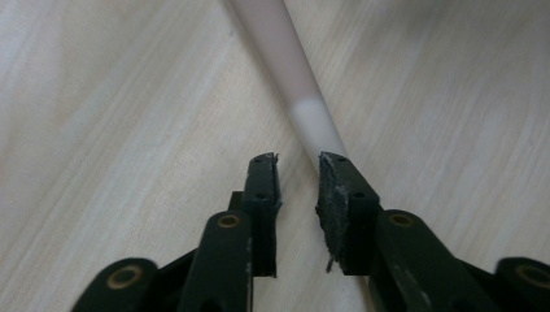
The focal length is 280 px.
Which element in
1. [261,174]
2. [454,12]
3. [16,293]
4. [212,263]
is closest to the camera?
[212,263]

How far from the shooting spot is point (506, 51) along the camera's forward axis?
143mm

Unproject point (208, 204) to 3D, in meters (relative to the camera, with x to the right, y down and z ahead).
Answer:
(-0.031, 0.022, 0.129)

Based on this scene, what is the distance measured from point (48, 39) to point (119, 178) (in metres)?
0.075

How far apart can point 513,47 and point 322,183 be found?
0.132 metres

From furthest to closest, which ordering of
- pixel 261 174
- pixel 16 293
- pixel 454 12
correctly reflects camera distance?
pixel 454 12 > pixel 16 293 > pixel 261 174

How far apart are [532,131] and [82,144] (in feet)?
0.714

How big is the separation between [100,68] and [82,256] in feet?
0.286

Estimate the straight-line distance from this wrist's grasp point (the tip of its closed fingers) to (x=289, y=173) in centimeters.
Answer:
1.9

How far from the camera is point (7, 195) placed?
126mm

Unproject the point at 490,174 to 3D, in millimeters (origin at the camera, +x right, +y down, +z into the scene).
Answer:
(105, 9, 136)

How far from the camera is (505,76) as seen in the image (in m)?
0.141

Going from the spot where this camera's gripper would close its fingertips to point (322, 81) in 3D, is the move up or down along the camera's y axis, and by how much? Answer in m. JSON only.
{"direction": "up", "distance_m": 0.044}

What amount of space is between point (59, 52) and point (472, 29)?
20.5 cm

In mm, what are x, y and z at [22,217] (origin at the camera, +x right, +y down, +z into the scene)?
(-113, 27, 125)

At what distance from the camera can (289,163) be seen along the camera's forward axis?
13.3 cm

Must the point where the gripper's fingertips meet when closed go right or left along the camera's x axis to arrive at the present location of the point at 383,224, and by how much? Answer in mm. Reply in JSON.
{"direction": "right", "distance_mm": 17}

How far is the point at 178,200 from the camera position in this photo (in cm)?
12.9

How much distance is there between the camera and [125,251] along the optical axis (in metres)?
0.126

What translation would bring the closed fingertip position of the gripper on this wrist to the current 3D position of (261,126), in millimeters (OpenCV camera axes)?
(-16, -21, 20)

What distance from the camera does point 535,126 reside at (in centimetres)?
13.9

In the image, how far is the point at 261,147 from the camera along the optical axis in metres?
0.133

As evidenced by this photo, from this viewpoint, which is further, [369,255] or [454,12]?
[454,12]

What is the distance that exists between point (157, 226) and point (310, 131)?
0.081 m

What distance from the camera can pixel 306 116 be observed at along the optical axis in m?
0.122

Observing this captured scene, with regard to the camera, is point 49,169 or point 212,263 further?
point 49,169

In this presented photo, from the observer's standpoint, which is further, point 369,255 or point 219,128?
point 219,128
